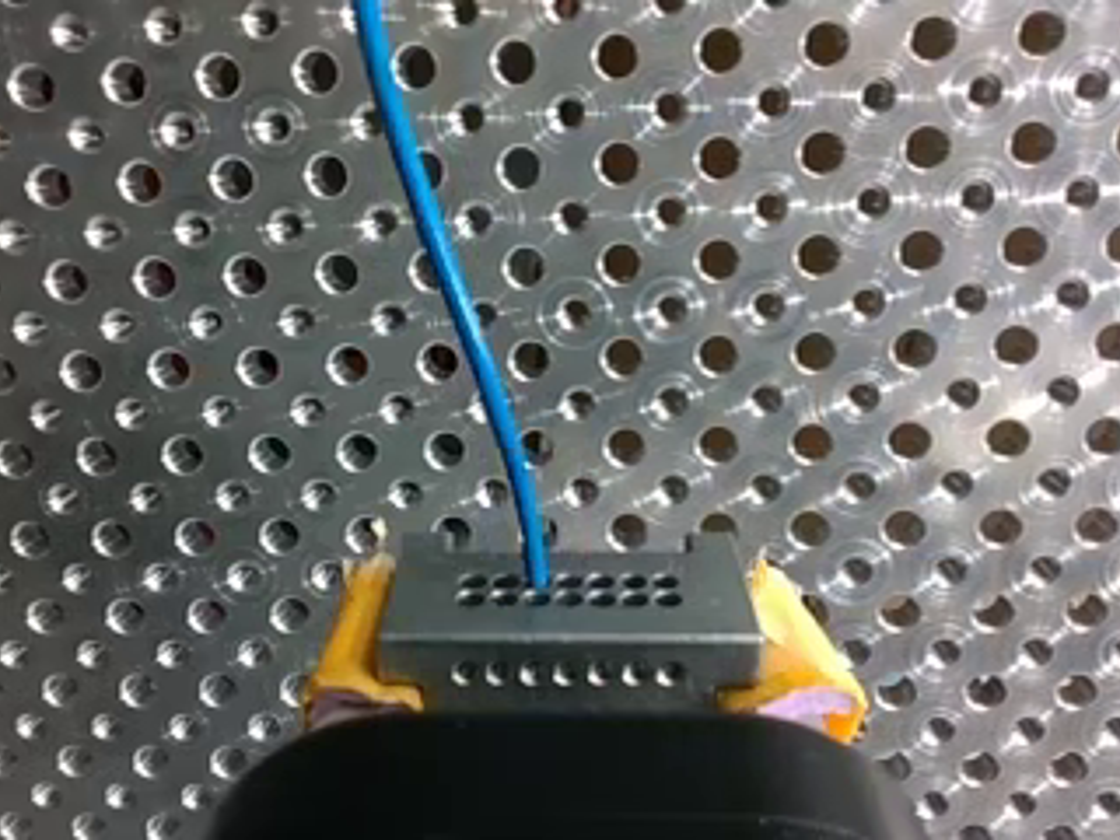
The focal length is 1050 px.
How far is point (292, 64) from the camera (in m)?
0.213
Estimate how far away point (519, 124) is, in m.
0.212
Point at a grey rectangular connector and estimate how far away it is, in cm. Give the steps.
Position in the image: (624, 638)
Edge pixels: (383, 623), (757, 623)
Span in the image = 757 - 383 = 374 px
Physical span ≈ 4.0 cm
Depth = focal length * physical span / span in the image = 1050 * 4.0 / 374 = 11.2 cm
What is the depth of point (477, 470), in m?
0.235
